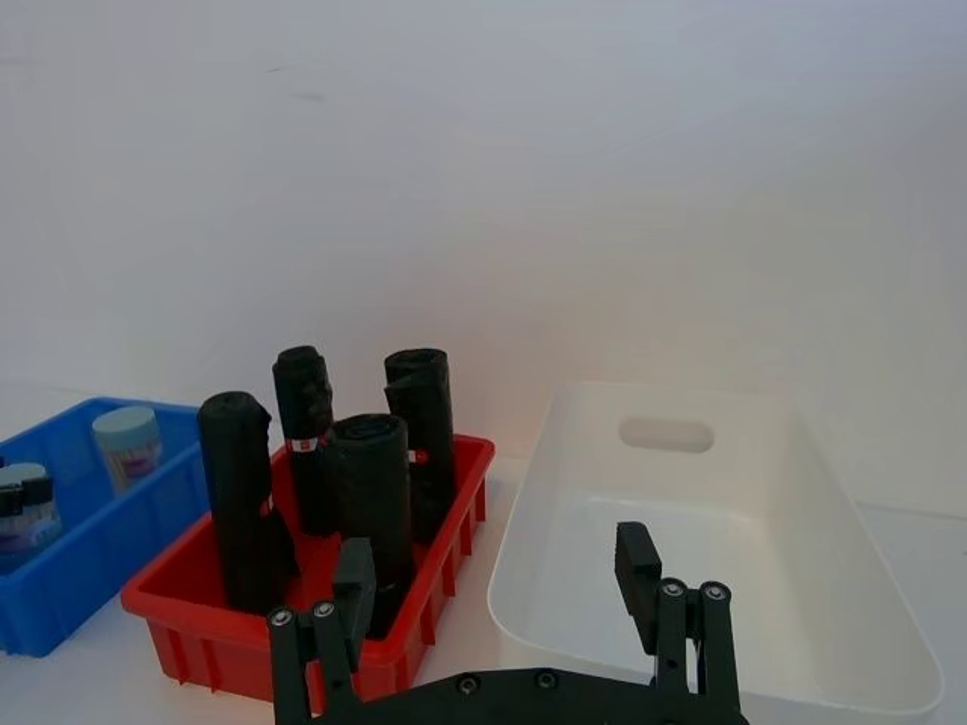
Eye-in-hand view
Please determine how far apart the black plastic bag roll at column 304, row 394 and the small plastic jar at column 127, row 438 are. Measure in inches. approximately 7.4 inches
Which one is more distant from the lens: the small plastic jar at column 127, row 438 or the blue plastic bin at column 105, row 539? the small plastic jar
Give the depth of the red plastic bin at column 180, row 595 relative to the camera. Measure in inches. approximately 15.1 inches
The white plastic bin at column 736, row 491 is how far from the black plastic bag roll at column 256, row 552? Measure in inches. approximately 15.2 inches
